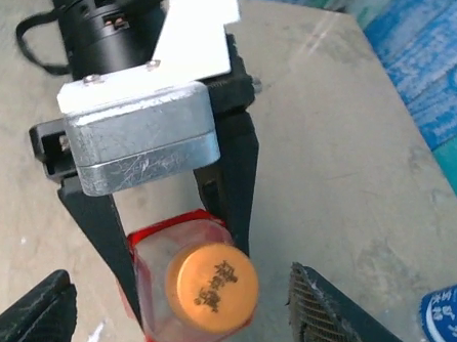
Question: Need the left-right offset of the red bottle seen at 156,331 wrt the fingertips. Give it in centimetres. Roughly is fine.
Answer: left 1 cm

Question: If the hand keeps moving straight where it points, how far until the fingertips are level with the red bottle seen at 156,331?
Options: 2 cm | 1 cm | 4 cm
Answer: 4 cm

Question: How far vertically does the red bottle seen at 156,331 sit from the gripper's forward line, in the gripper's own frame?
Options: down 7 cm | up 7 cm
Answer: down 7 cm

